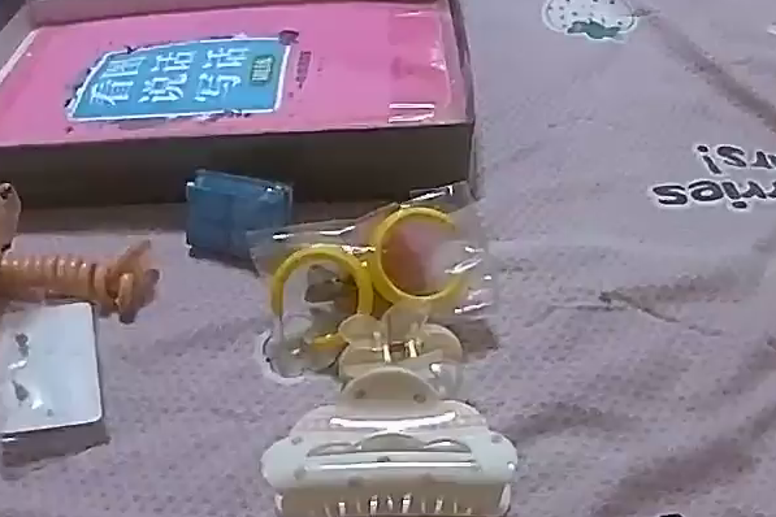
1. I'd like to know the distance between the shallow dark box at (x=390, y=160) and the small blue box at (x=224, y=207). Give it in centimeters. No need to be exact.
roughly 8 centimeters
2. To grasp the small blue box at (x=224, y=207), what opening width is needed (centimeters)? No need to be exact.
roughly 4 centimeters
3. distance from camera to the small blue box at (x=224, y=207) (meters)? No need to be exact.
roughly 0.34 meters
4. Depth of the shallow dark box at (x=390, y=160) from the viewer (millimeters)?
roughly 350 millimeters
